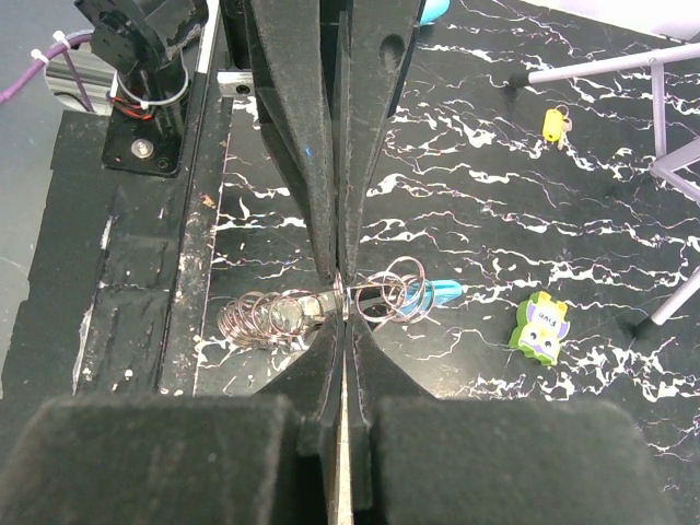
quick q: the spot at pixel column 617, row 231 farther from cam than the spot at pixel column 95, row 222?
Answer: Yes.
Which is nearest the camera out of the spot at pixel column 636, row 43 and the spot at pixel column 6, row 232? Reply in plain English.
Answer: That's the spot at pixel column 6, row 232.
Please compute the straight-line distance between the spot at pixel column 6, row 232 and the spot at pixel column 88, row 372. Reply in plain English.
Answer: 14.5 cm
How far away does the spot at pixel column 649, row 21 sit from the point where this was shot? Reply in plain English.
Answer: Depth: 67.6 cm.
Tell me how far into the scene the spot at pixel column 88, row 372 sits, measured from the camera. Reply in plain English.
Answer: The depth is 36.4 cm.
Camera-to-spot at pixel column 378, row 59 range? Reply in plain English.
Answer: The spot at pixel column 378, row 59 sits about 12.8 cm away.
